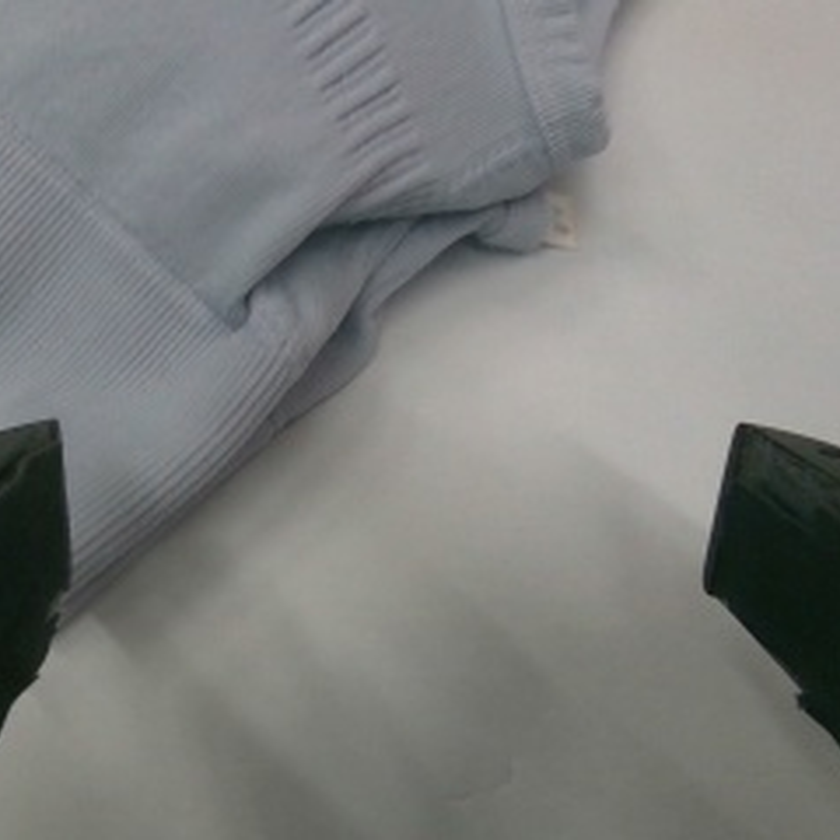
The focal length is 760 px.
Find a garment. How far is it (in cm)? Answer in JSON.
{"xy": [78, 211], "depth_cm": 14.3}
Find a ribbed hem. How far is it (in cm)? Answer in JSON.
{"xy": [554, 57], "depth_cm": 14.8}
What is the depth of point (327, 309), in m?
0.150
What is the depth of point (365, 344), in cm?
16.0
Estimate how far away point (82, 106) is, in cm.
14.0
